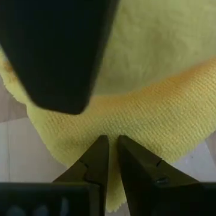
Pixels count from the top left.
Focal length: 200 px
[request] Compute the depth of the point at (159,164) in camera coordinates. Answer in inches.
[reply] about 2.8 inches
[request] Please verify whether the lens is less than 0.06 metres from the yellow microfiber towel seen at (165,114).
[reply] no
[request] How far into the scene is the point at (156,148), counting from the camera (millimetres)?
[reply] about 109 millimetres
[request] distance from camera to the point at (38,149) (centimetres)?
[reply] about 11.4 centimetres
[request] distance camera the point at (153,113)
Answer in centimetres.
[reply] about 11.2 centimetres
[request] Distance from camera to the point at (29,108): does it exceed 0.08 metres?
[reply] yes
